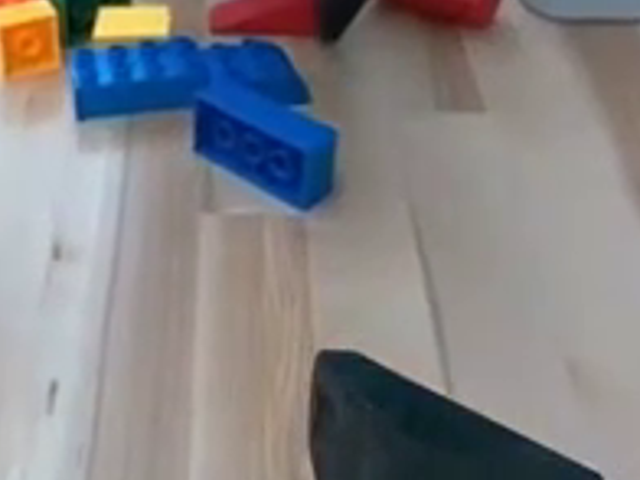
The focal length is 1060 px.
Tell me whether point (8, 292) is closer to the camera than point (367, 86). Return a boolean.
True

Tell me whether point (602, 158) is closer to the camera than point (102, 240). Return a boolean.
False

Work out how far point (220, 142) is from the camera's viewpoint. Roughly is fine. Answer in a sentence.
I'd estimate 48 cm.

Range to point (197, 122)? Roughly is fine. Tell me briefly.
48 cm.

